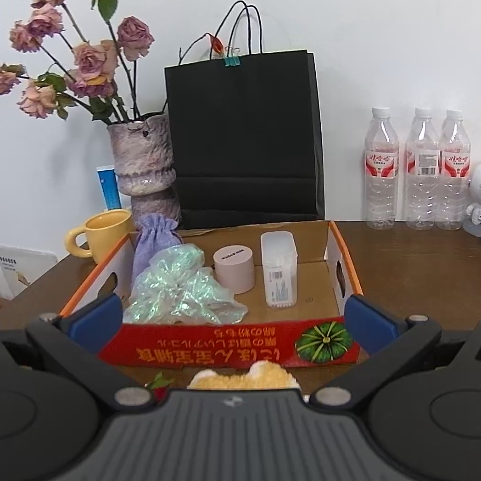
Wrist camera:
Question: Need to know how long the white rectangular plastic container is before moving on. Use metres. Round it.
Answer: 0.10

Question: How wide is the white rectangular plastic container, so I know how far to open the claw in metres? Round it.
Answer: 0.04

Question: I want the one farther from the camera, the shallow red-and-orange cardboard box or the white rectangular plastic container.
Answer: white rectangular plastic container

